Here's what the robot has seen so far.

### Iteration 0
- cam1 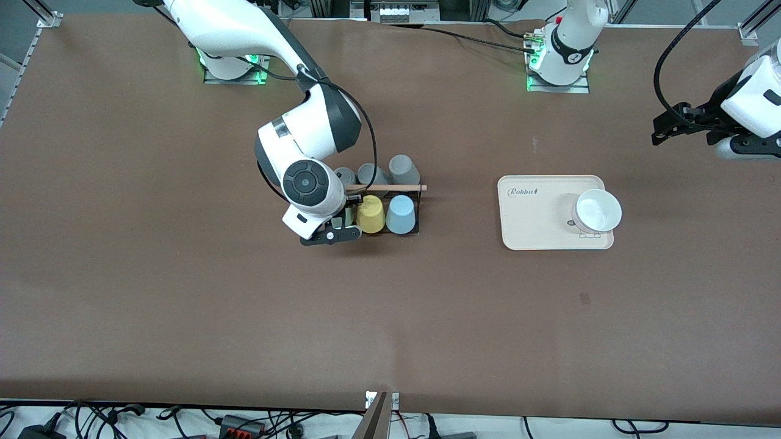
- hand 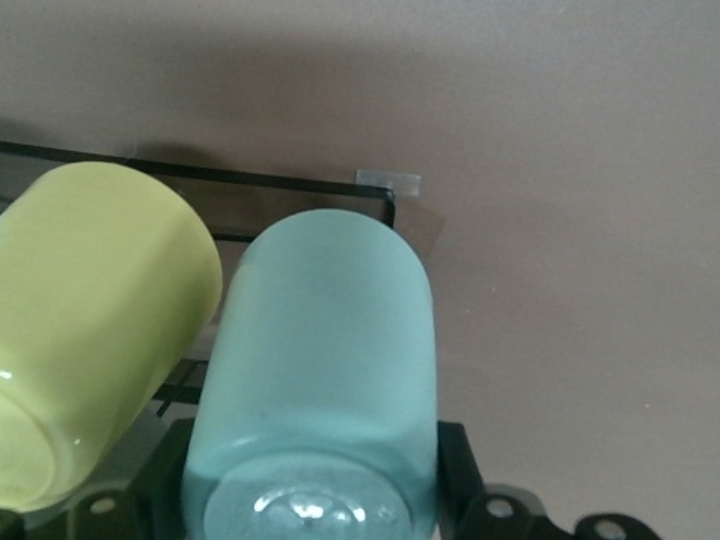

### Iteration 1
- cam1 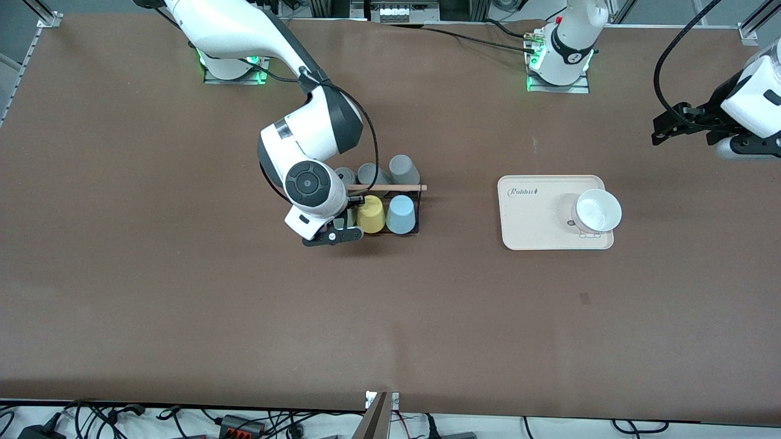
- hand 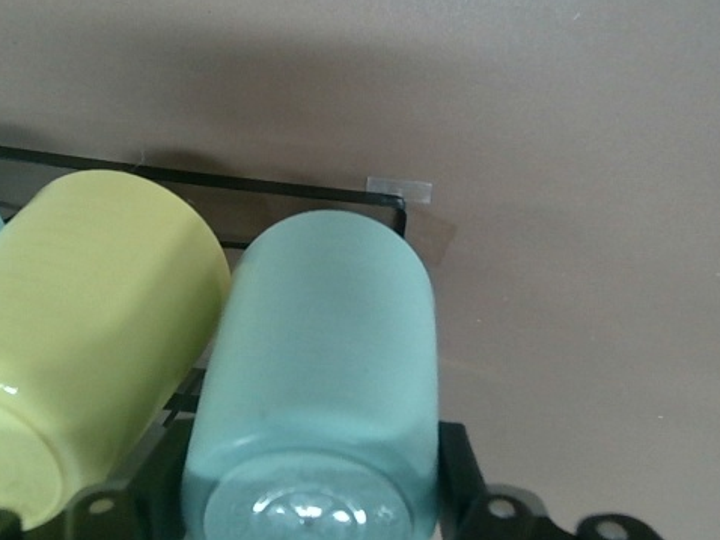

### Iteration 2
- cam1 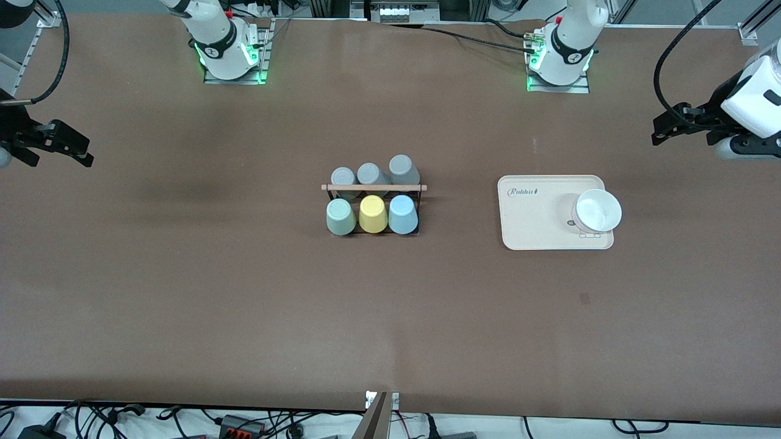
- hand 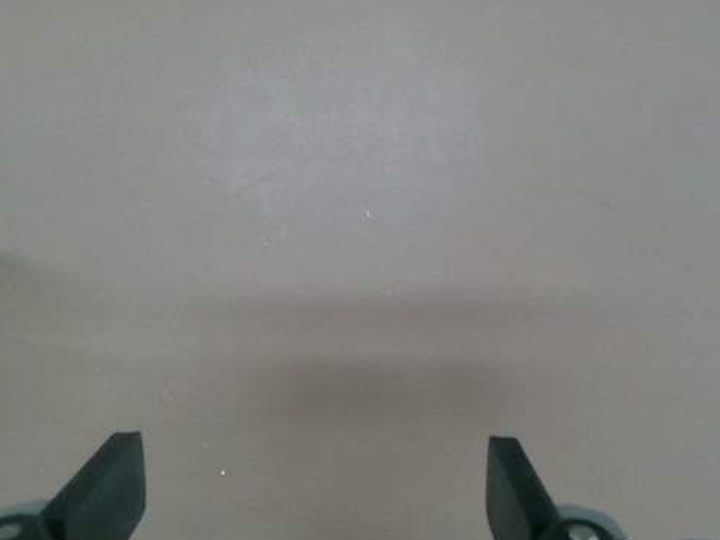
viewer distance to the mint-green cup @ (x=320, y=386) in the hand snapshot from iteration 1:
13.2 centimetres
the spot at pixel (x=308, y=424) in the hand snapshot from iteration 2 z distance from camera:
59.3 centimetres
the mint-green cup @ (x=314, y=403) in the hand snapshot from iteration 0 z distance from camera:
12.7 centimetres
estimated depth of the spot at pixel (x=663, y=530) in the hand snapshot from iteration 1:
36.1 centimetres
